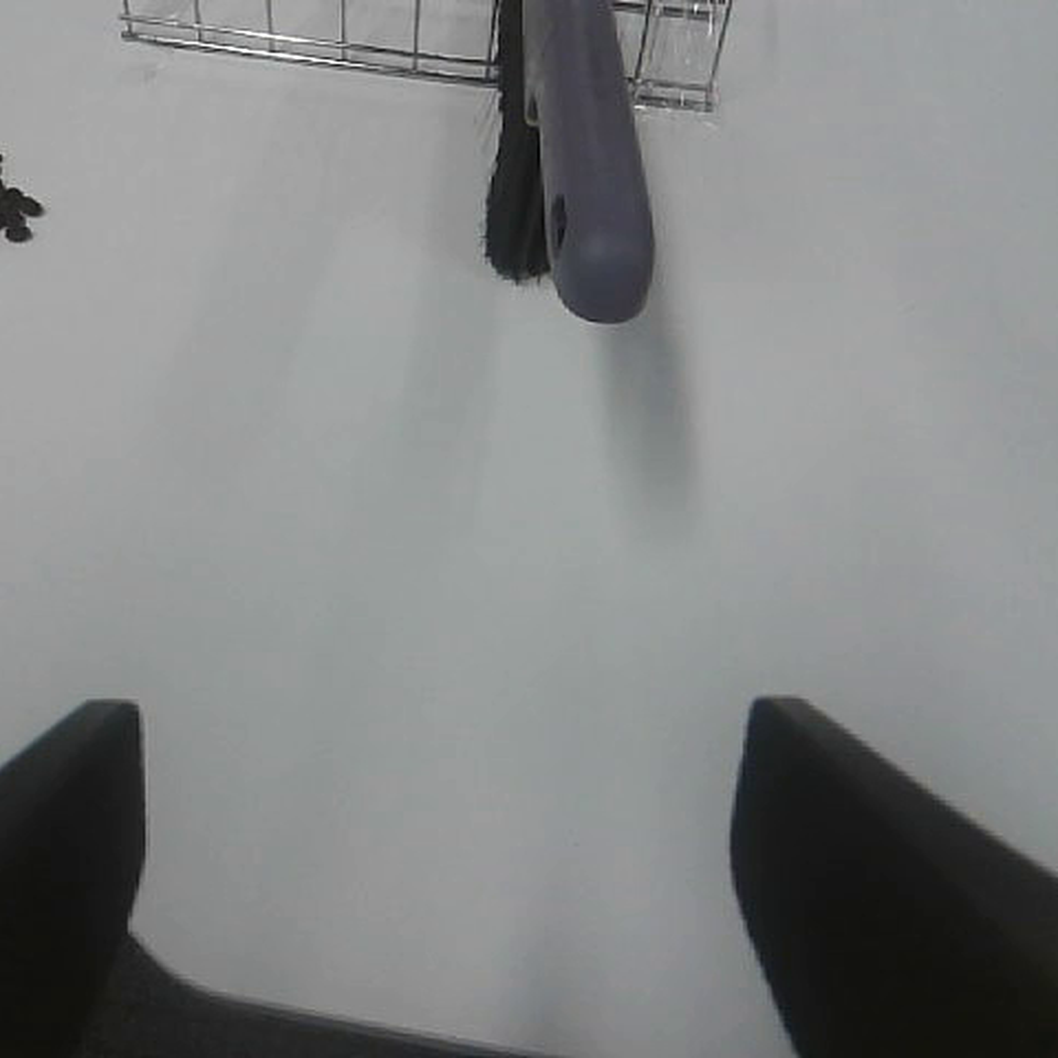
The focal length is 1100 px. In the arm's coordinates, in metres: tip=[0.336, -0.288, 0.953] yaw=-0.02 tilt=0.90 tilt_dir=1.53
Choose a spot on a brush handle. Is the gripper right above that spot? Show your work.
Brush handle: at (578, 93)
Where the gripper would land: (401, 1008)
Offset right in the picture: about 0.048 m
Offset up in the picture: about 0.236 m
Picture right, in the arm's axes = (cos(yaw), sin(yaw)) = (cos(-0.02), sin(-0.02)) = (1.000, -0.020)
Picture up, in the arm's axes = (-sin(yaw), cos(yaw)) = (0.020, 1.000)
Move = offset right * picture right + offset up * picture up = 0.048 * (1.000, -0.020) + 0.236 * (0.020, 1.000) = (0.053, 0.235) m
Goal = tip + move = (0.336, -0.288) + (0.053, 0.235) = (0.389, -0.053) m
Length of the move = sqrt(0.053^2 + 0.235^2) = 0.241 m
Lined up (within 0.02 m)? 0.241 >= 0.02, so no
